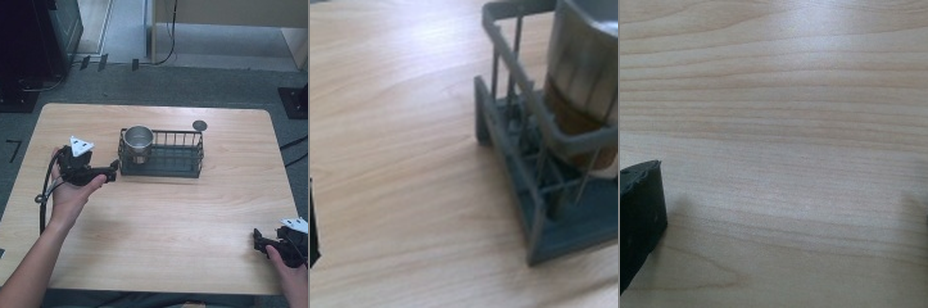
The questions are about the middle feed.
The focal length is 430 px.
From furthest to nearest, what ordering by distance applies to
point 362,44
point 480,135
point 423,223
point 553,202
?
point 362,44
point 480,135
point 423,223
point 553,202

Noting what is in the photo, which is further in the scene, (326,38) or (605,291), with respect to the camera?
(326,38)

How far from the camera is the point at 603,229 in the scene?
0.229 meters

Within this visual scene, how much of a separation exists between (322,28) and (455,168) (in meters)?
0.184

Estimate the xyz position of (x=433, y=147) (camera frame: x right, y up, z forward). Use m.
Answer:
(-0.020, 0.004, 0.283)

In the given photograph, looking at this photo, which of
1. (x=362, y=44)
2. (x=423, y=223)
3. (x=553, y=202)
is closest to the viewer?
(x=553, y=202)

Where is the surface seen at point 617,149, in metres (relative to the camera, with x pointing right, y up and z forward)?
(0.067, 0.002, 0.184)

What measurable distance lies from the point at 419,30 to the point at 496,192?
0.171 m

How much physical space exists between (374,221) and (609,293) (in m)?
0.136

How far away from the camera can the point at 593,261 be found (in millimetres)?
232

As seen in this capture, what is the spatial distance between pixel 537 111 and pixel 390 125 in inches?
5.99

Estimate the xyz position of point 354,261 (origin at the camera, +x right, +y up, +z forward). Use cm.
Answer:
(-5.9, -5.9, 23.4)

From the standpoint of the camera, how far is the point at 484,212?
0.252 metres

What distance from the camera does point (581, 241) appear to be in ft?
0.744

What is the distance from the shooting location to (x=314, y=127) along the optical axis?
0.295m

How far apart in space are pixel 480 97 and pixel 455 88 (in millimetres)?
65

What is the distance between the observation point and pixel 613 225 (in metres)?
0.230

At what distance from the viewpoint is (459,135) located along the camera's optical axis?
28.9 centimetres

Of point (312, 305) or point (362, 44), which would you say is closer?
point (312, 305)

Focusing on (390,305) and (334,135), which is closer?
(390,305)

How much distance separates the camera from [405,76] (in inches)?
12.84

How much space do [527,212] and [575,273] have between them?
0.140 feet

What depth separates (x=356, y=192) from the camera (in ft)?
0.858
